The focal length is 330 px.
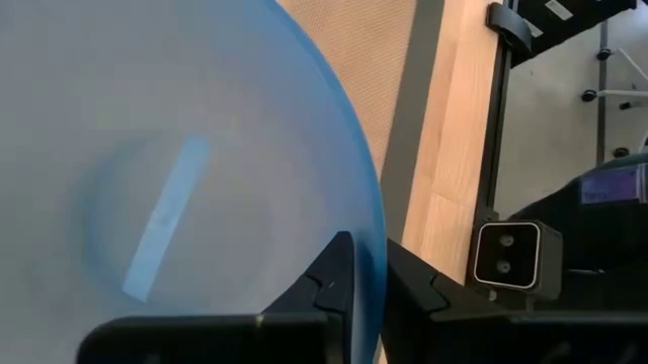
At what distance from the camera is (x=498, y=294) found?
218mm

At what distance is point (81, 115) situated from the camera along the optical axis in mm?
157

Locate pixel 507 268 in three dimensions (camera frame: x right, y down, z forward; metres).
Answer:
(0.117, 0.054, 0.211)

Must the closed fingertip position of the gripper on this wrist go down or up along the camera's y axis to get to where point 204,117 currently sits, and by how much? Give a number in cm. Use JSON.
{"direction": "up", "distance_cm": 5.4}

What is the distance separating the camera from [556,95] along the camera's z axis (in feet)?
5.830

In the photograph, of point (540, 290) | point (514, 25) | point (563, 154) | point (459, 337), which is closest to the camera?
point (459, 337)

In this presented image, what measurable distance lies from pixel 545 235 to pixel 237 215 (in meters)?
0.188

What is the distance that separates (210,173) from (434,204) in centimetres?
16.1

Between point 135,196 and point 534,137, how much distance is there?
1.880 meters

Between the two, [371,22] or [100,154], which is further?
[371,22]

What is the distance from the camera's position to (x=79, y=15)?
16.2 centimetres

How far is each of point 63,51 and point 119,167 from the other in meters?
0.063

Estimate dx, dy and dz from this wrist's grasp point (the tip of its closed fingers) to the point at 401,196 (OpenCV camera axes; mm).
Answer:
(43, -11, 123)

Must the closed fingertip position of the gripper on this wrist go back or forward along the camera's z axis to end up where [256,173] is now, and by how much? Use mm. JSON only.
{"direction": "forward", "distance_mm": 56}

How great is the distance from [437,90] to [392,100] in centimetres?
4.8

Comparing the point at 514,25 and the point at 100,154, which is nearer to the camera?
the point at 100,154

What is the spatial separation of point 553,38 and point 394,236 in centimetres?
51.3

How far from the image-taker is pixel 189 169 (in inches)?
6.60

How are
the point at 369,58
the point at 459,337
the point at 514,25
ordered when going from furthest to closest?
the point at 514,25
the point at 369,58
the point at 459,337

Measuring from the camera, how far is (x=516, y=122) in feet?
5.255

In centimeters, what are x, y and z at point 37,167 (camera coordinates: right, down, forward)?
(-13.2, -0.8, 14.8)

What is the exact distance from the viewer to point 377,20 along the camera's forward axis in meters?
0.249

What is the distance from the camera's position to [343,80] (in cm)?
22.8

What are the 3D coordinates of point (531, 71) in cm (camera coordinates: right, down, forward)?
(108.4, -60.6, 172.2)

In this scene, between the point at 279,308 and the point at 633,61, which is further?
the point at 633,61

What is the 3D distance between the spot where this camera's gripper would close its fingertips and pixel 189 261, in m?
0.099

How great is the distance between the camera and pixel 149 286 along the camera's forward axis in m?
0.161
